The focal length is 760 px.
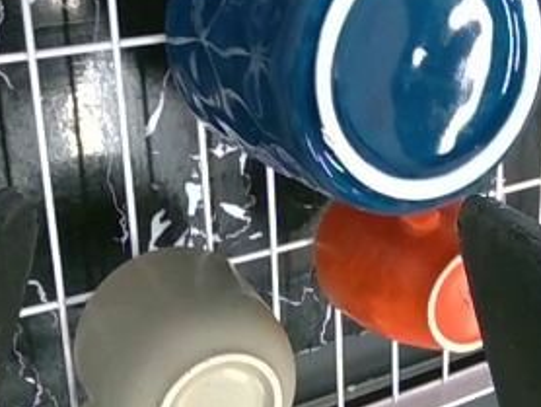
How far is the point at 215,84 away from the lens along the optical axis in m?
0.220

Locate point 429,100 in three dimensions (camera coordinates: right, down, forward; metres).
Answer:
(0.041, -0.027, 0.193)

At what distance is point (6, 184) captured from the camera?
11.12 inches

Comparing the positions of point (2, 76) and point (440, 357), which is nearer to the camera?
point (2, 76)

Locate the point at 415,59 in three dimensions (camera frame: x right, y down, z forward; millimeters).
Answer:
(36, -36, 189)

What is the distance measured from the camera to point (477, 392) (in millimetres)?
344

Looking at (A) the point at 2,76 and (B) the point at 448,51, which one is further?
(A) the point at 2,76

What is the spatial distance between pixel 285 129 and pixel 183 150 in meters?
0.127

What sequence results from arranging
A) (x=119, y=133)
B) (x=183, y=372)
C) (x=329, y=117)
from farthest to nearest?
(x=119, y=133) > (x=183, y=372) > (x=329, y=117)

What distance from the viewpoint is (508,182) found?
0.388 meters

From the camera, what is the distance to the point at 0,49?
26.6 centimetres

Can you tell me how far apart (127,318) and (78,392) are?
0.096 metres

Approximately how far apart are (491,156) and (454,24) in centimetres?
3.8

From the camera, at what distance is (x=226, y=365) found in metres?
0.227

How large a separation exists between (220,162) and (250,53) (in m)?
0.127

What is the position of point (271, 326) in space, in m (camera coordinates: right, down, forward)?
(0.000, 0.037, 0.242)

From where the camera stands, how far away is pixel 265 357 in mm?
234

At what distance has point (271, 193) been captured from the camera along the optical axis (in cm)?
33.0

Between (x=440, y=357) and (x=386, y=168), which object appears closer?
(x=386, y=168)

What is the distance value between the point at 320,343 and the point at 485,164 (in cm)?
18.4

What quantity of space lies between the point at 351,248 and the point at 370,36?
4.37 inches

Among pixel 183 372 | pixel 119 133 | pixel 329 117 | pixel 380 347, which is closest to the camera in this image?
pixel 329 117

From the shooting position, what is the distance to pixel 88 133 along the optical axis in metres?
0.289
